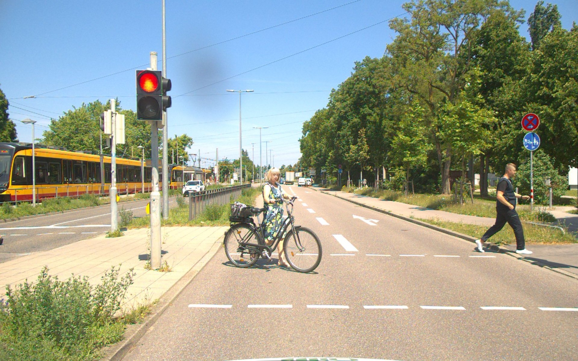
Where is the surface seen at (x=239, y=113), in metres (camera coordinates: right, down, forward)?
(-4.62, -5.20, 41.48)

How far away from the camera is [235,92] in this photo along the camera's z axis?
41.7 meters

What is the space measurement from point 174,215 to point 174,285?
34.1 feet

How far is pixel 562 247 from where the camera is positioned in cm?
1040

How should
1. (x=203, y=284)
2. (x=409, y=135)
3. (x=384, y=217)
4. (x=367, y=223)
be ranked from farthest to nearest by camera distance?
(x=409, y=135) → (x=384, y=217) → (x=367, y=223) → (x=203, y=284)

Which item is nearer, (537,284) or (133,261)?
(537,284)

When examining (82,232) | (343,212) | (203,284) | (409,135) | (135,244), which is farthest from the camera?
(409,135)

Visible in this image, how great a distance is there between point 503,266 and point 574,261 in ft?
4.77

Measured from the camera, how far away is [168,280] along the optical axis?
700 cm

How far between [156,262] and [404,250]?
5.40m

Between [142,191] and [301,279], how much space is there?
3739 centimetres

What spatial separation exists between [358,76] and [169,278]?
189 ft

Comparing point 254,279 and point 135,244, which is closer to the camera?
point 254,279

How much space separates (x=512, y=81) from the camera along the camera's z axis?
114 ft

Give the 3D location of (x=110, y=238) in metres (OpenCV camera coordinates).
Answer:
(-4.58, 1.45, 12.13)

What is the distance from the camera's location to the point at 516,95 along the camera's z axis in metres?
33.8

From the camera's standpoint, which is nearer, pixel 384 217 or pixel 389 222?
pixel 389 222

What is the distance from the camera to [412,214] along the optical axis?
19.5 metres

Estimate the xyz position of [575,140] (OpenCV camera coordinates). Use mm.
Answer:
(17341, -2165, 29952)

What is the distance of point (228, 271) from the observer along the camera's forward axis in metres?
8.04

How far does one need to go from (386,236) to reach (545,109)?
19.4m

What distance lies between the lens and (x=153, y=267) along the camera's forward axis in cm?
776

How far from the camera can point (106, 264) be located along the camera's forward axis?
314 inches
